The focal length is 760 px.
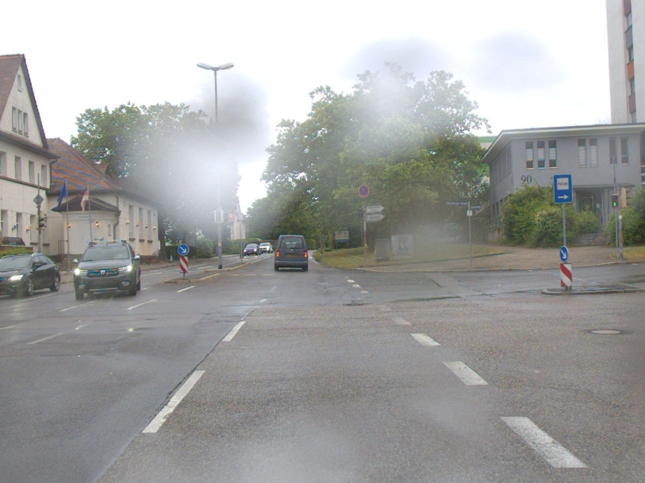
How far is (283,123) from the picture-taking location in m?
62.0

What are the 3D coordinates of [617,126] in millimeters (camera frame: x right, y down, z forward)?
(22357, -8350, 56993)

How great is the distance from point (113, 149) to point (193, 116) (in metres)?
9.48

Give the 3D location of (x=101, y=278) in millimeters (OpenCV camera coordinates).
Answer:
(-6389, 1036, 22000)

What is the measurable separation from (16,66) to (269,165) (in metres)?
20.2

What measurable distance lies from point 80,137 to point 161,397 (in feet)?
222

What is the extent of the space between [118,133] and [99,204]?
14068 millimetres

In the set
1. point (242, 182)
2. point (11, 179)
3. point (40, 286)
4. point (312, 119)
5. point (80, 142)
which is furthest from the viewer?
point (242, 182)

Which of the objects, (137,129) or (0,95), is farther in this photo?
(137,129)

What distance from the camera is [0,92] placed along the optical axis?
1940 inches

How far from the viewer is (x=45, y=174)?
55.0 m

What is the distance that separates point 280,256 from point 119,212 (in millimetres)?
20764

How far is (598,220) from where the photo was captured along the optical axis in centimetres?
4853

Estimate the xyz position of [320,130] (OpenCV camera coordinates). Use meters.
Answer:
(-0.15, -8.23, 58.39)

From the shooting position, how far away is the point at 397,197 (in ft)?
159

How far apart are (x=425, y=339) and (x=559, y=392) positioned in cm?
435

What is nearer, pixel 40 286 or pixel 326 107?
pixel 40 286

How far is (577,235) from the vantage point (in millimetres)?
46834

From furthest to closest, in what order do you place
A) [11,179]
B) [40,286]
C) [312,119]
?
[312,119], [11,179], [40,286]

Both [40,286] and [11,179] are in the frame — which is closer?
[40,286]

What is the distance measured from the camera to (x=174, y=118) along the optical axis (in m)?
71.9

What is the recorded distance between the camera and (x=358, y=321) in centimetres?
1484

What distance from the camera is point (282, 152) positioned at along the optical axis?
60.8 meters
